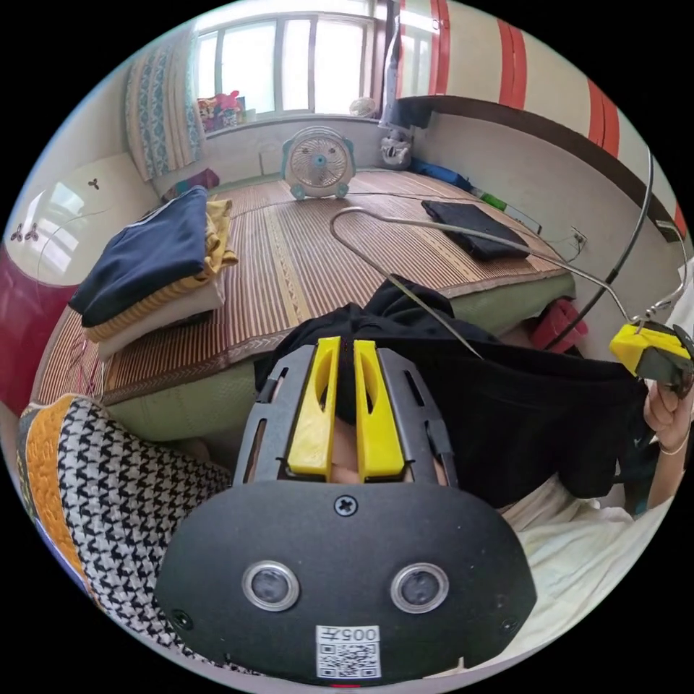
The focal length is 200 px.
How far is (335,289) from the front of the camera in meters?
0.405

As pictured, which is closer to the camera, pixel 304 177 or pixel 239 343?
pixel 239 343

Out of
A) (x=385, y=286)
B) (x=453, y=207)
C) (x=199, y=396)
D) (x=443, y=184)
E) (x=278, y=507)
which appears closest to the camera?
(x=278, y=507)

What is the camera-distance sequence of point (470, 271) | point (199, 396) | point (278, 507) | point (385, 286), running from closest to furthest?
point (278, 507) < point (199, 396) < point (385, 286) < point (470, 271)

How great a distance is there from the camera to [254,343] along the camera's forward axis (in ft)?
1.046

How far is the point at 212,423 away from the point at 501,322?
2.437 feet

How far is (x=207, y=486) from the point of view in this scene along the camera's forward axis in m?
0.351

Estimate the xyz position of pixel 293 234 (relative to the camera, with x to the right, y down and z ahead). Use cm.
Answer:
(-15.9, -33.8, 52.3)

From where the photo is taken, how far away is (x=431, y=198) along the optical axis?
0.836 meters

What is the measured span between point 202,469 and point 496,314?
85.9 cm

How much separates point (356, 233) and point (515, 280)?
50.4 cm

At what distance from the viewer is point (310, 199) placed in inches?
28.27

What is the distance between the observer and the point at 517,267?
20.09 inches

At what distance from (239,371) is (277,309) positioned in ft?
0.446

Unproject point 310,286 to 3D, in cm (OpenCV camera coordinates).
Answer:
(-7.9, -13.4, 40.5)

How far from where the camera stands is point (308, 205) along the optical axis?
67.2 centimetres

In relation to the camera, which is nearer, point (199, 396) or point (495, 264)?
point (199, 396)

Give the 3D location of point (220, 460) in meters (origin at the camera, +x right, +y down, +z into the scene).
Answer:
(-0.416, 0.356, 0.528)

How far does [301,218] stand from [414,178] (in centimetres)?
120.0

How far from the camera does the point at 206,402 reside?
0.292 m

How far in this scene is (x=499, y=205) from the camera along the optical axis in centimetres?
101.9

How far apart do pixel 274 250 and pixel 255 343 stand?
294 mm
